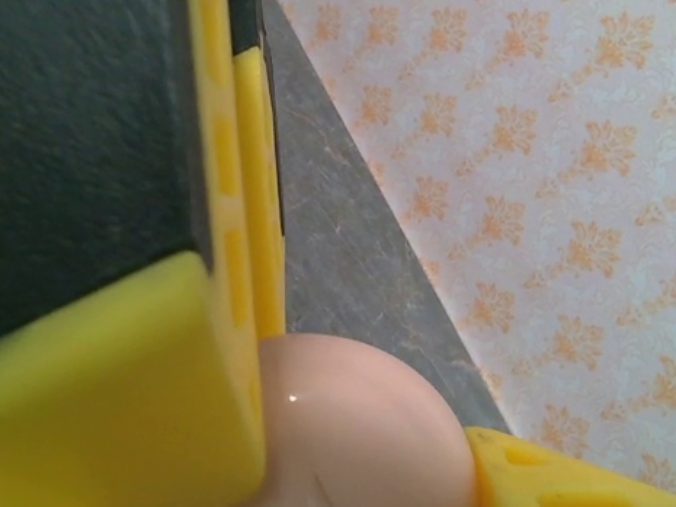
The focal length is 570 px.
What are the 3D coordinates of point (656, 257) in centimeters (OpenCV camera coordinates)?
(28.2, 0.4, 51.3)

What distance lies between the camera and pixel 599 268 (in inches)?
21.52

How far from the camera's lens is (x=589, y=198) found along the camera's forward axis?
0.549 meters

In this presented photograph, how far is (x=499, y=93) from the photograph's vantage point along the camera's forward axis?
1.971ft

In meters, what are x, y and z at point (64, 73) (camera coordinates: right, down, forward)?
(-0.024, -0.016, 0.048)

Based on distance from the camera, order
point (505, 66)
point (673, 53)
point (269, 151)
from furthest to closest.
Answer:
point (505, 66) > point (673, 53) > point (269, 151)

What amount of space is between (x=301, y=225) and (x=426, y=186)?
0.182 meters

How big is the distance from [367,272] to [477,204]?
148 millimetres

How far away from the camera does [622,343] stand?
0.538 metres

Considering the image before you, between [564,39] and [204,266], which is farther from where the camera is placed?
[564,39]

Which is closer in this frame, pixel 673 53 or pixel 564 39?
pixel 673 53

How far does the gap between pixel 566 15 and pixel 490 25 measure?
3.12 inches

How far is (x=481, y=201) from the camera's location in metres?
0.625

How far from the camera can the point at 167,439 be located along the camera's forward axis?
6.0cm

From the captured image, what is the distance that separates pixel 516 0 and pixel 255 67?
56.7 centimetres

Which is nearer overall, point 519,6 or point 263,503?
point 263,503

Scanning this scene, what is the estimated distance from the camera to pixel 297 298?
0.509 m

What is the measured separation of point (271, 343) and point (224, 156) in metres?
0.027

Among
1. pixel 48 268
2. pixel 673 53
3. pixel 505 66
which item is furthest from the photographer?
pixel 505 66

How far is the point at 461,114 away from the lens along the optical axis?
63.3 centimetres

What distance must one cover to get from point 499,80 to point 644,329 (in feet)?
0.927

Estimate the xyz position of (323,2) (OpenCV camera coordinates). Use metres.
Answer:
(-0.020, -0.340, 0.761)

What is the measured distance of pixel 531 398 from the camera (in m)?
0.604
